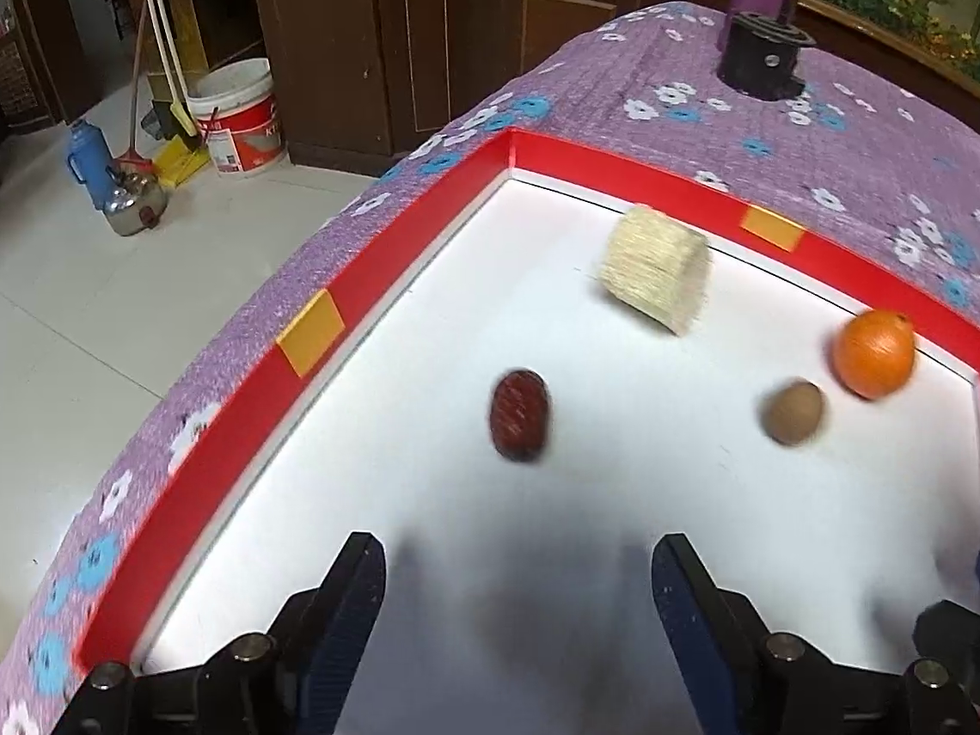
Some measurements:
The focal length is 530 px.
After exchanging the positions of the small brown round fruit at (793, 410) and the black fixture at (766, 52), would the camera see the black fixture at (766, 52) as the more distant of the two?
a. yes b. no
b
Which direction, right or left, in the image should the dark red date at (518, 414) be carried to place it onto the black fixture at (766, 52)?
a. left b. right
b
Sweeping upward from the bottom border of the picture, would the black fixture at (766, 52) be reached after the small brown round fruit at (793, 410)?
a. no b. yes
b
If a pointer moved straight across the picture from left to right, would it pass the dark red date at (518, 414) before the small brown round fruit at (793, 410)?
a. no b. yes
b
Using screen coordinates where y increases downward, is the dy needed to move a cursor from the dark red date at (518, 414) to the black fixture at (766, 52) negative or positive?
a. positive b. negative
b
